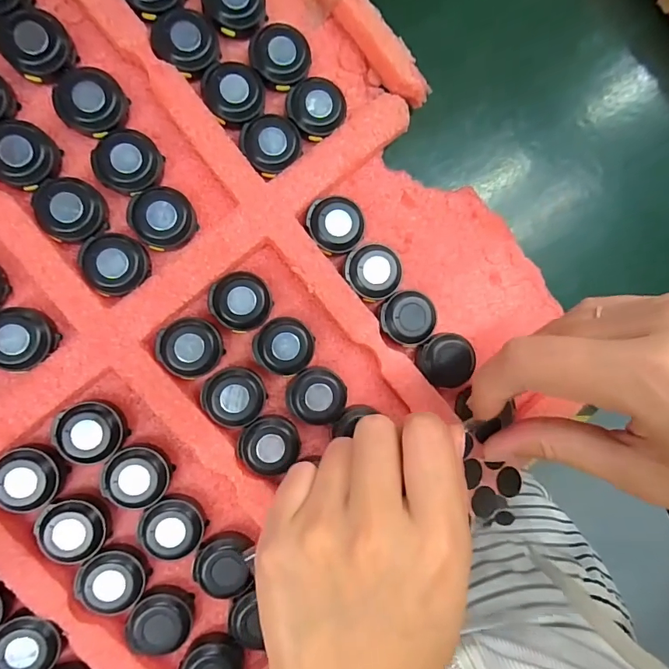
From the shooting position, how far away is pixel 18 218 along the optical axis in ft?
0.658

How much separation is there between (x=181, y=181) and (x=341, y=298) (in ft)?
0.333

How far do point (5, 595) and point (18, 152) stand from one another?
203mm

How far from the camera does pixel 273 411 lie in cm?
23.0

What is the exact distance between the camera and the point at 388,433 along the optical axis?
0.172 m

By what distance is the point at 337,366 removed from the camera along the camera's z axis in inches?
9.27

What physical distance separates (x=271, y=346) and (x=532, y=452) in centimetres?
12.6

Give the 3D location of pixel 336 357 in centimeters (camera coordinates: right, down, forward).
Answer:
(0.1, 1.2, 23.6)

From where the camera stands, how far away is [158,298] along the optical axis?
21.0cm

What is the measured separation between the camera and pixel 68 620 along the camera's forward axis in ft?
0.667

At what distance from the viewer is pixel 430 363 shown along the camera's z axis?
23.4cm

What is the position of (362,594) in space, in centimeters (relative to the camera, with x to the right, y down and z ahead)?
(0.9, 8.5, 14.2)

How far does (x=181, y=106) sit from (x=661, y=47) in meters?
0.307

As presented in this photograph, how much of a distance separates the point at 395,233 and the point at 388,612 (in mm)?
177

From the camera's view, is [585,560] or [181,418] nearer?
[181,418]

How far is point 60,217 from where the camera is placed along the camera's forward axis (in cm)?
20.3

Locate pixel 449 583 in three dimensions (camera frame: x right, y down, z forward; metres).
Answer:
(0.038, 0.082, 0.143)

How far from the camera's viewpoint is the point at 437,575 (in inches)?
5.56

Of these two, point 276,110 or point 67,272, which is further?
point 276,110

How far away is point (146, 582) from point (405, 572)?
14.5cm
